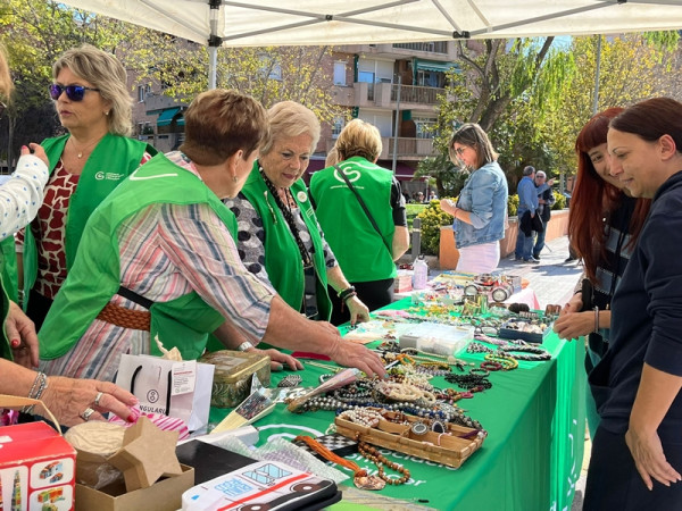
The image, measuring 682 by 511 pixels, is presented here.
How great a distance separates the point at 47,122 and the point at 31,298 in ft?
67.9

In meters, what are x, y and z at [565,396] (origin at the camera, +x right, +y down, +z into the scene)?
(1.07, 0.67, 3.02)

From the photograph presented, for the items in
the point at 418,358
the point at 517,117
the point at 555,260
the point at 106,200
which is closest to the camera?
the point at 106,200

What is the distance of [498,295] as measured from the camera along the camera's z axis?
357 centimetres

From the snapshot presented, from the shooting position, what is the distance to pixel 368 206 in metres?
4.03

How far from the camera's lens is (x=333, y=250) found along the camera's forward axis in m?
4.05

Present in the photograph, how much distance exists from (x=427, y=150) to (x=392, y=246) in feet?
104

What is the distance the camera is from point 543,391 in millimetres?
2424

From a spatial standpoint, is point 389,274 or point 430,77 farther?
point 430,77

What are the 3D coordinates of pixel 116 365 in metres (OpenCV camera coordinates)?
(-0.67, 0.33, 1.88)

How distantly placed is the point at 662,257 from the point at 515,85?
1412 cm

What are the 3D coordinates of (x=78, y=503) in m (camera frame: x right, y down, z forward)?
(-0.41, 0.39, 1.00)

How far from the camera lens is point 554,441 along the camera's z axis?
8.73 ft

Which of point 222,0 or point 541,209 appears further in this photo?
point 541,209

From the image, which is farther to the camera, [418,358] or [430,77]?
[430,77]

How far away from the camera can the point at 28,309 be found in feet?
9.27

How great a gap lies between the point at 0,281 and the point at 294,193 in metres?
1.62

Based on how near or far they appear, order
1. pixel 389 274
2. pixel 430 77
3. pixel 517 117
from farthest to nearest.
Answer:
1. pixel 430 77
2. pixel 517 117
3. pixel 389 274

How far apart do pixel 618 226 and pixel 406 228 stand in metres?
1.85

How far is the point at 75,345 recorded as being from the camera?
6.20 ft

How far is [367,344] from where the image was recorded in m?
2.75

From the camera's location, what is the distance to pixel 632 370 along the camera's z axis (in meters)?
1.89

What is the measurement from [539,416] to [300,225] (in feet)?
4.28
